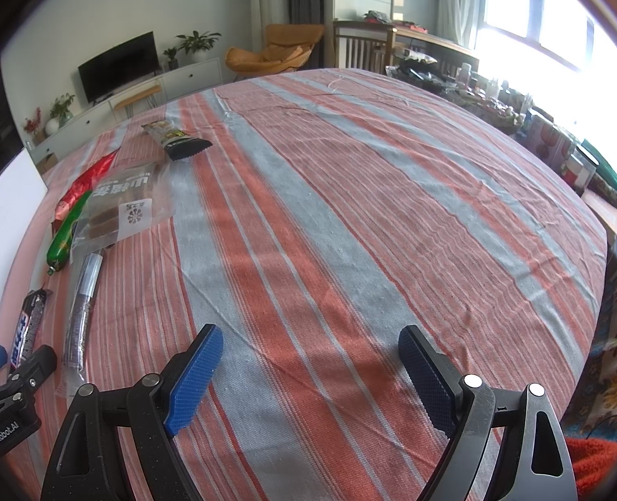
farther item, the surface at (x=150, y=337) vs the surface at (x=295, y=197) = the surface at (x=295, y=197)
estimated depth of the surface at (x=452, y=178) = 0.204 m
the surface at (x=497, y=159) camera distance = 0.244 m
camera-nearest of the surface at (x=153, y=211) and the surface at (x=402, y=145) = the surface at (x=153, y=211)
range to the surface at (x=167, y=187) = 0.200 m
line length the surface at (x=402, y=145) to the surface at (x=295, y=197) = 0.144 m
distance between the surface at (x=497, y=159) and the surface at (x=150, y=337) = 0.395 m
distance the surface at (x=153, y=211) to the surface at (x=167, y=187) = 0.032 m
